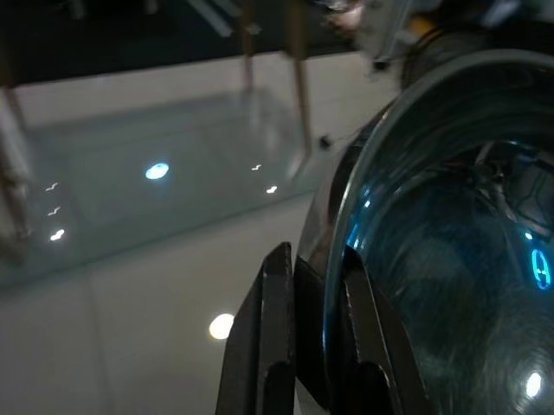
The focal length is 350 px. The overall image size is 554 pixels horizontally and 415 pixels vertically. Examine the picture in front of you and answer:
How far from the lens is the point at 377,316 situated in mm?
74

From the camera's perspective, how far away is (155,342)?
2.886 ft

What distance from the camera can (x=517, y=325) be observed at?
0.479ft

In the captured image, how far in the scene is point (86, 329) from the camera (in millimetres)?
899

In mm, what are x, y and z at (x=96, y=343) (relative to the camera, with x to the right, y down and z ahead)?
(-455, 336, 879)

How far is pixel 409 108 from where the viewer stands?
0.095 m

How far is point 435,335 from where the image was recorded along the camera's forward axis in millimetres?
135

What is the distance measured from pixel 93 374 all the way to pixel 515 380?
0.942 m

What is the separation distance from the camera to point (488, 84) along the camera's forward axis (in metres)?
0.115

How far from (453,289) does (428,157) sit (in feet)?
0.179

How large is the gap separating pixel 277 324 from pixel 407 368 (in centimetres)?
2.6

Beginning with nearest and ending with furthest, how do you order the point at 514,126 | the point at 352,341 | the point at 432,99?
the point at 352,341 → the point at 432,99 → the point at 514,126

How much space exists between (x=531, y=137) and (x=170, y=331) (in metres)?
0.905

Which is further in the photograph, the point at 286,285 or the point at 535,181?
the point at 535,181

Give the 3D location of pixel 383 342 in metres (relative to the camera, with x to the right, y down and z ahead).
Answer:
(0.020, 0.026, 0.069)

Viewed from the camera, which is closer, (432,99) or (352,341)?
(352,341)

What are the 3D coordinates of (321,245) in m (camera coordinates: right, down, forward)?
(0.010, 0.008, 0.081)

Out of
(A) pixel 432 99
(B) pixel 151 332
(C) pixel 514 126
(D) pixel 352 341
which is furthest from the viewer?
(B) pixel 151 332

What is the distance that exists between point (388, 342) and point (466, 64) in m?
0.082

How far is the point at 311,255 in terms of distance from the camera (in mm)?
83

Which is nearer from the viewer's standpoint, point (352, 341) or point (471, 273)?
point (352, 341)

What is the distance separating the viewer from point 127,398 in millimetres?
815

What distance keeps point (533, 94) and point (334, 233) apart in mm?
110
